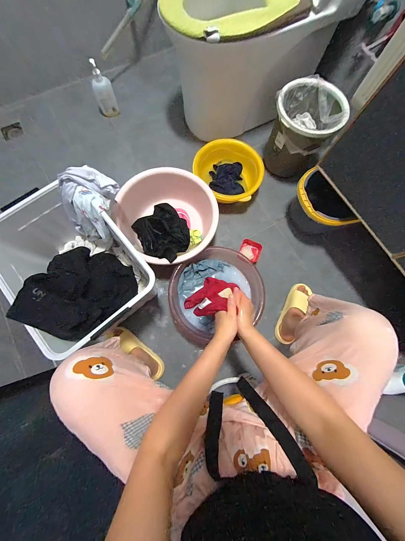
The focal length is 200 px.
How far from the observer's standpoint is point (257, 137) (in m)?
1.071

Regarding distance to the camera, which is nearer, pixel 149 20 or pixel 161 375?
pixel 161 375

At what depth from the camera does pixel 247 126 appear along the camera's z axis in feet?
3.343

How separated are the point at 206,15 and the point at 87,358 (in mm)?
1014

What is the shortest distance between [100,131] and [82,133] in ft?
0.289

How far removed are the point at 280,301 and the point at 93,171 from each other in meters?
0.796

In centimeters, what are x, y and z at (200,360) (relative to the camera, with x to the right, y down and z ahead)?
(-0.4, 18.5, 40.3)

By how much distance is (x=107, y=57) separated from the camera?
96.4 cm

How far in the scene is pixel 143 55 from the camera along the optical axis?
1.038m

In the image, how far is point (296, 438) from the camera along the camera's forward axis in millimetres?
383

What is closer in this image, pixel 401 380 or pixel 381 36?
pixel 401 380

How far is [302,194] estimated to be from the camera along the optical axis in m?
0.736

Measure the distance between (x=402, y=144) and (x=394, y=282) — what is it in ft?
1.492

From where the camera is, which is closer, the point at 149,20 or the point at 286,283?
the point at 286,283

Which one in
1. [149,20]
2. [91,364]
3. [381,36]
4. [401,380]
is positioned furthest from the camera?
[149,20]

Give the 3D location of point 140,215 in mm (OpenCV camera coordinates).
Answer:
(-261, -231, 818)

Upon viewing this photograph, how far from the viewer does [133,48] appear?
996 mm

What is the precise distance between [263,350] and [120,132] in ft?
3.815

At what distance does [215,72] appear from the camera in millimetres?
857

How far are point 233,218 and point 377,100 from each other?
0.521m

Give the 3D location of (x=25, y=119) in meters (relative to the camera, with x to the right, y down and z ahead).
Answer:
(-0.868, -0.738, 0.960)

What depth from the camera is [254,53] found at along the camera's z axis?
798mm

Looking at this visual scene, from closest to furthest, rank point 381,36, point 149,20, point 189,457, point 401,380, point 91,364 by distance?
point 91,364, point 189,457, point 401,380, point 381,36, point 149,20
